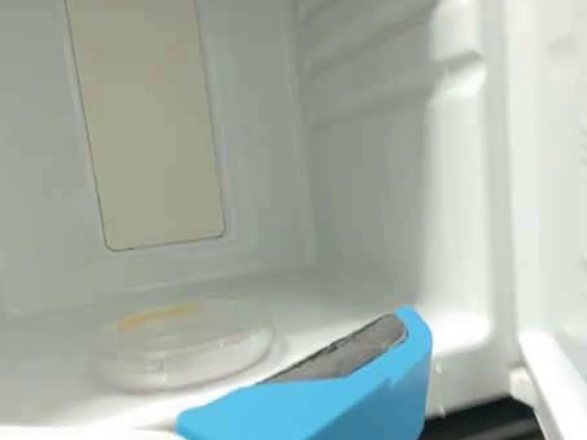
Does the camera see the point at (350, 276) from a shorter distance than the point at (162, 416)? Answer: no
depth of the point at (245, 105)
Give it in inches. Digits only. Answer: 19.9
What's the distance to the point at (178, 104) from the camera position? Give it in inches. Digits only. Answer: 19.3
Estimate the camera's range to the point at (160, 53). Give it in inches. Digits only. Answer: 19.0
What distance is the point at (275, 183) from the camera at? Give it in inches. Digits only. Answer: 20.5
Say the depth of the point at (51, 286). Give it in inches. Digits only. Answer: 18.5
